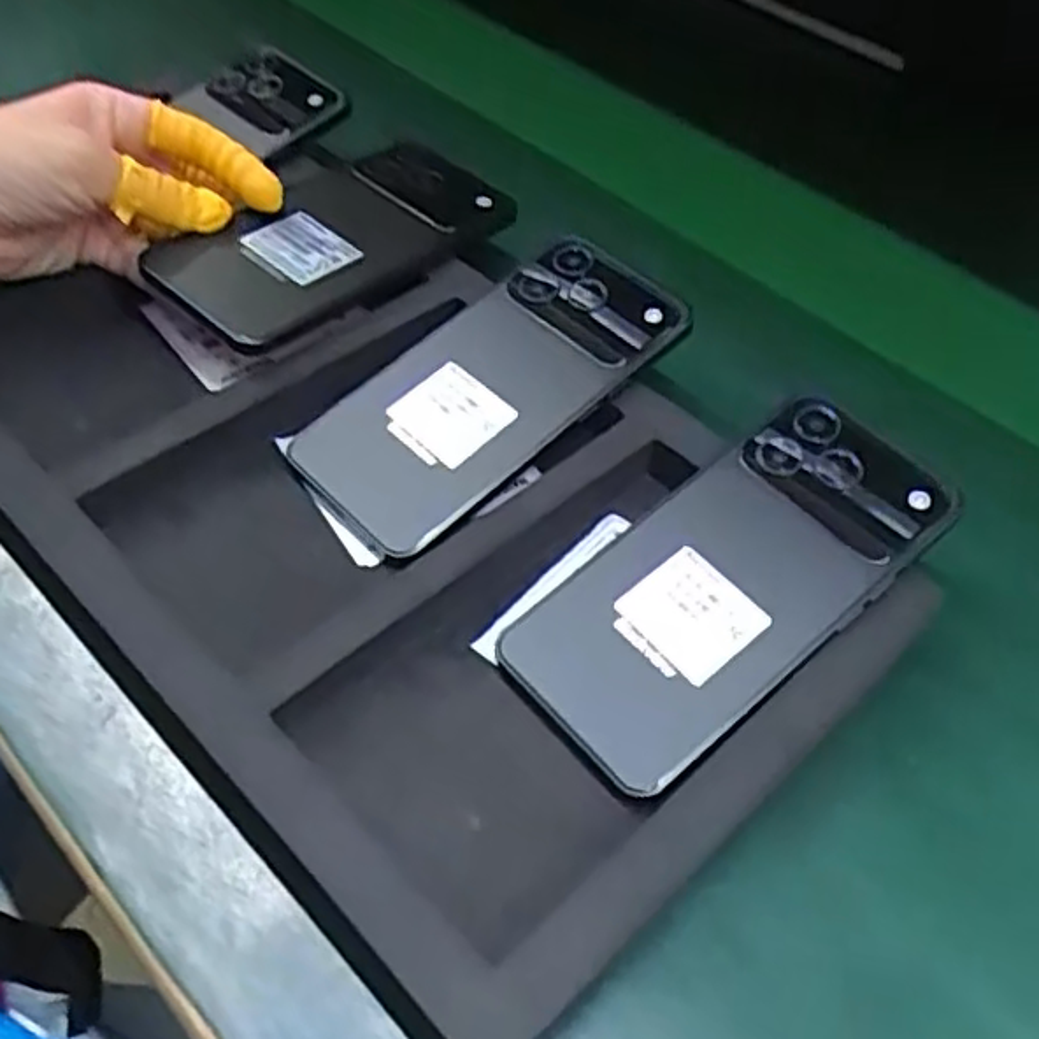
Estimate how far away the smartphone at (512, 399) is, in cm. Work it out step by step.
Opposite edges: (333, 516), (637, 274)
Physical size parallel to the image plane ~ 15.6 cm
Apparent size = sqrt((637 - 333)**2 + (516 - 274)**2) = 389 px
Focal length ~ 1010 px
Distance from the camera = focal length * physical size / apparent size = 1010 * 15.6 / 389 = 40.5 cm
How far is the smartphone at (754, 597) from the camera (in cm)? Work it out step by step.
Opposite edges: (564, 734), (885, 442)
Physical size parallel to the image plane ~ 14.8 cm
Apparent size = sqrt((885 - 564)**2 + (734 - 442)**2) = 434 px
Distance from the camera = focal length * physical size / apparent size = 1010 * 14.8 / 434 = 34.4 cm
